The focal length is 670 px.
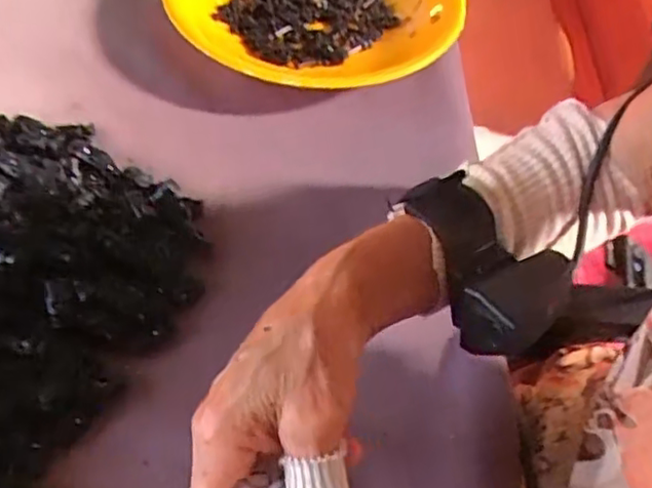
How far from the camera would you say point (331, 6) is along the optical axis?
1.895 feet

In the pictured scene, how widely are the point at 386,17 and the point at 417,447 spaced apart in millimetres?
367

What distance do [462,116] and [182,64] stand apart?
0.234m

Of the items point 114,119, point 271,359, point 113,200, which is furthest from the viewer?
point 114,119

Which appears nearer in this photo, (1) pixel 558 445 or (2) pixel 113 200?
(1) pixel 558 445

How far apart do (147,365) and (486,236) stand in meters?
0.201

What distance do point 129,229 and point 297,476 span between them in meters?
0.203

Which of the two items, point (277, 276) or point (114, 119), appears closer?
point (277, 276)

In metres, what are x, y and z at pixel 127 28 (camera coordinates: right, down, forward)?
(-0.158, -0.172, 0.518)

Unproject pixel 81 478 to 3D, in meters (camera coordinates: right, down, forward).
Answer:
(-0.125, 0.120, 0.342)

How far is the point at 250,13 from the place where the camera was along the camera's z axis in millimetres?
556

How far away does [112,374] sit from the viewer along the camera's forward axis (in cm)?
37.0

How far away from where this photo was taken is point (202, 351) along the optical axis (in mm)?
398

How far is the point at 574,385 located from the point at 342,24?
0.344 m

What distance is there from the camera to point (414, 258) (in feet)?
1.038

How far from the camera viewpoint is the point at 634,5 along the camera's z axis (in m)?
1.566

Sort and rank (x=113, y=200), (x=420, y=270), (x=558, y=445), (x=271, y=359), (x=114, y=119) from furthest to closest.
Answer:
(x=114, y=119), (x=113, y=200), (x=558, y=445), (x=420, y=270), (x=271, y=359)

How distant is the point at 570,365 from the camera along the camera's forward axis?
424 mm

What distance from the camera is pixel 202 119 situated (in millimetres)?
495

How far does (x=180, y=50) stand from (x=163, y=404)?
0.929ft

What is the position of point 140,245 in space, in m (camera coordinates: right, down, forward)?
(-0.113, 0.001, 0.400)

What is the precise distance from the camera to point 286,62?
0.533 metres

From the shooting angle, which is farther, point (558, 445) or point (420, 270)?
point (558, 445)
